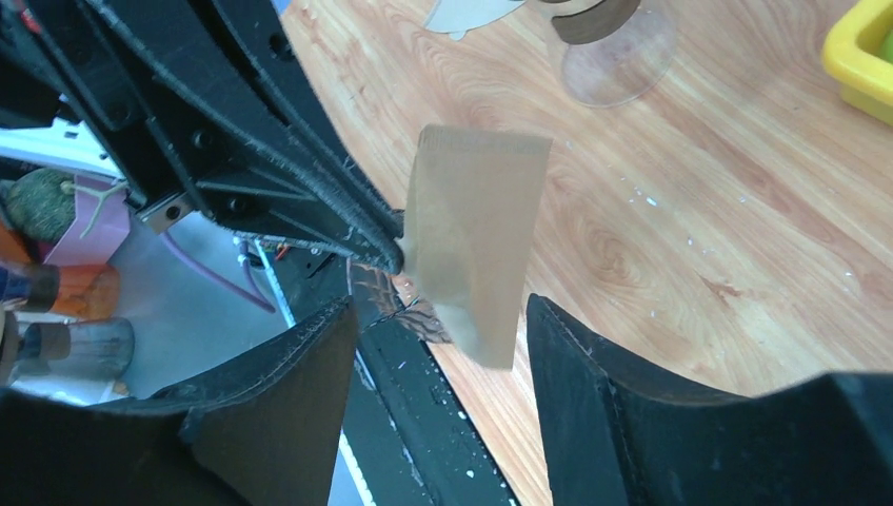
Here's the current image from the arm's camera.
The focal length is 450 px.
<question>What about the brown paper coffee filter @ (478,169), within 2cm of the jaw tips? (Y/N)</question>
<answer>N</answer>
